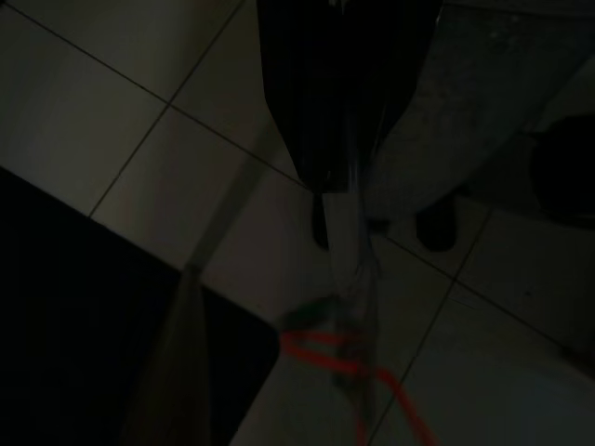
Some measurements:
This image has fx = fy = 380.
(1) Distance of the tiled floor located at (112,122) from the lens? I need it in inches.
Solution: 26.8in.
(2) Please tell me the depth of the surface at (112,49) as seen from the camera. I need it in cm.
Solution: 69.4cm.
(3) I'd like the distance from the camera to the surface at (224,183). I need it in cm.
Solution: 66.5cm.
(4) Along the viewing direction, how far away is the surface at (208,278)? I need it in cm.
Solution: 65.3cm.
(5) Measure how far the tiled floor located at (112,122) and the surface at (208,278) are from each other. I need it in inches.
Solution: 13.1in.
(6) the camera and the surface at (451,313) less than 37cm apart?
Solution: No.
